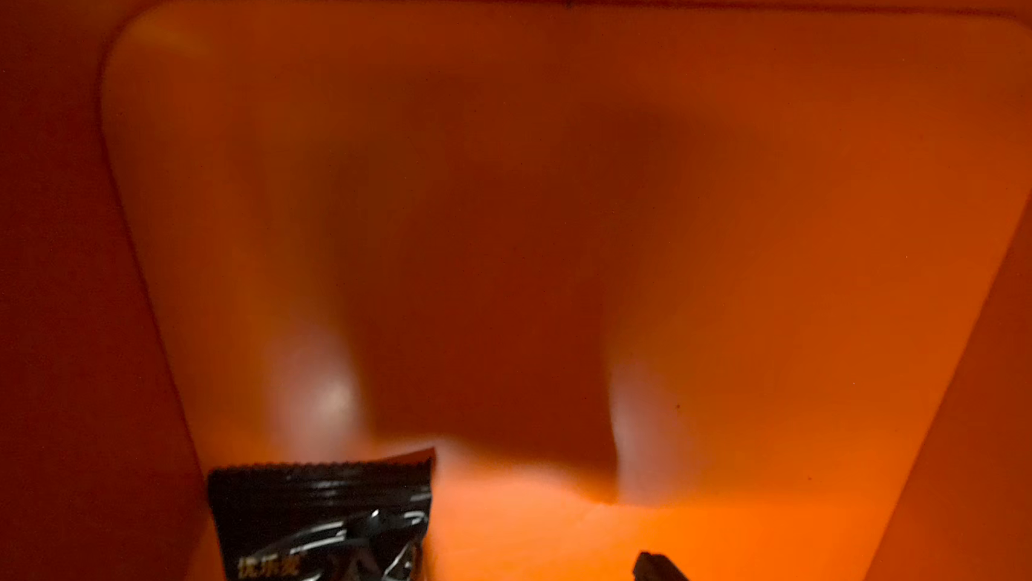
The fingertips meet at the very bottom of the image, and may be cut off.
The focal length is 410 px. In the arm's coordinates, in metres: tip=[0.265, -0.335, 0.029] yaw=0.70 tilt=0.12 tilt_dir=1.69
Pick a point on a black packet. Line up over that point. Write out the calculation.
Black packet: at (299, 517)
Where the gripper would land: (495, 528)
Offset right in the picture ≈ -0.045 m
Offset up in the picture ≈ 0.013 m
Picture right, in the arm's axes = (cos(yaw), sin(yaw)) = (cos(0.70), sin(0.70)) = (0.765, 0.644)
Picture up, in the arm's axes = (-sin(yaw), cos(yaw)) = (-0.644, 0.765)
Move = offset right * picture right + offset up * picture up = -0.045 * (0.765, 0.644) + 0.013 * (-0.644, 0.765) = (-0.043, -0.019) m
Target = tip + move = (0.265, -0.335) + (-0.043, -0.019) = (0.222, -0.354) m
Length of the move = sqrt((-0.043)^2 + (-0.019)^2) = 0.047 m
Already lined up (within 0.02 m)? 0.047 >= 0.02, so no
